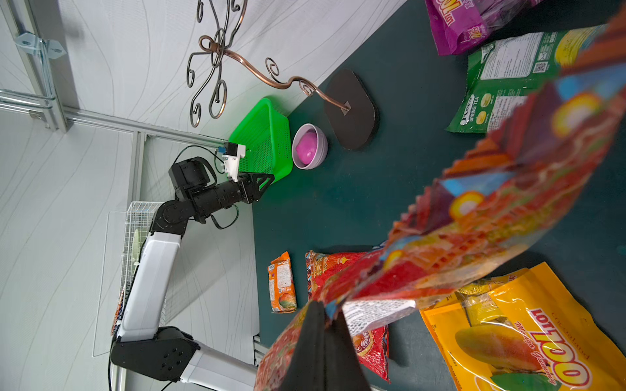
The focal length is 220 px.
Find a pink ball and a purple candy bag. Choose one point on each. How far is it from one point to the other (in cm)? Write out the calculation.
Pink ball: at (307, 145), depth ≈ 58.1 cm
Purple candy bag: at (464, 21), depth ≈ 33.0 cm
Difference in the image plane ≈ 27.8 cm
Depth difference = 58.1 - 33.0 = 25.1 cm
Distance = sqrt(difference in the image plane^2 + depth difference^2) = sqrt(27.8^2 + 25.1^2) = 37.5 cm
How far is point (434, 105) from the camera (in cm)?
41.1
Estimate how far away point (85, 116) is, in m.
0.67
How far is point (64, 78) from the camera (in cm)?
56.5
